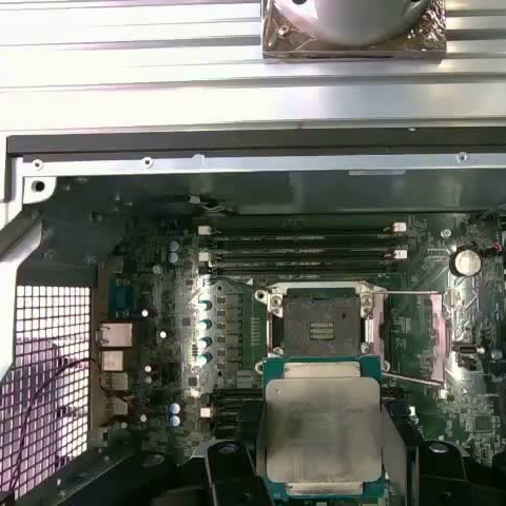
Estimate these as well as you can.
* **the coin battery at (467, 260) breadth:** 2.4 cm
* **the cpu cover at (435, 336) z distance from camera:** 32.2 cm
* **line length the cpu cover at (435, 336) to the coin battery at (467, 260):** 6.3 cm
